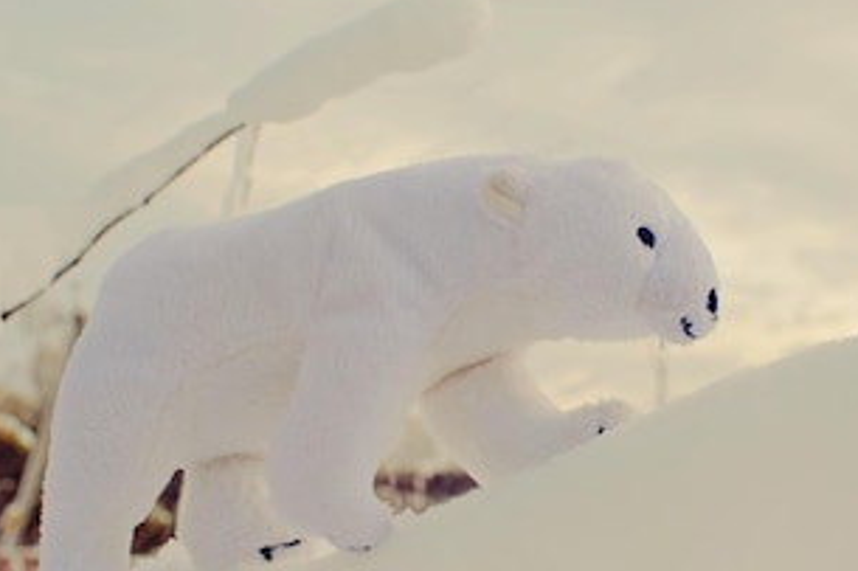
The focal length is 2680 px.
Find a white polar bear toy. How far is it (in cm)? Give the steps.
Pixel: (347, 358)
Opposite edges: (43, 499), (679, 212)
Size in pixels = sqrt((679 - 43)**2 + (499 - 212)**2) = 698 px
Physical size ~ 18.5 cm
Depth = focal length * physical size / size in pixels = 2680 * 18.5 / 698 = 71.0 cm
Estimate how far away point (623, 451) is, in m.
0.654
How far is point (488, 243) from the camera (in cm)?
70.5
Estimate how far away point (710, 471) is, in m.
0.641
